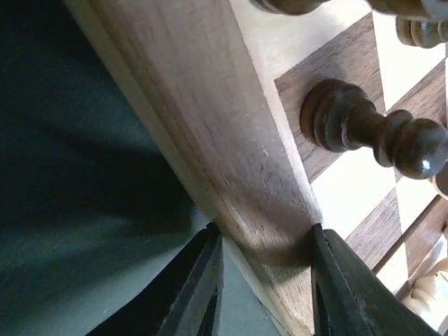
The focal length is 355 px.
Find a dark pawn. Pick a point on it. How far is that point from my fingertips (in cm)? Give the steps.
Where the fingertips would meet: pixel (268, 247), depth ≈ 9.6 cm
Dark pawn: pixel (372, 127), depth ≈ 7.4 cm
Ahead = object depth - fingertip depth = 7.4 - 9.6 = -2.2 cm
Right of the fingertips ≈ 2.2 cm
Down from the fingertips ≈ -3.3 cm
Straight-line distance = √(ahead² + right² + down²) = √((-2.2)² + 2.2² + (-3.3)²) = 4.5 cm
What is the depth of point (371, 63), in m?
0.09
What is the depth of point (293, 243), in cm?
8.6
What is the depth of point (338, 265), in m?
0.07
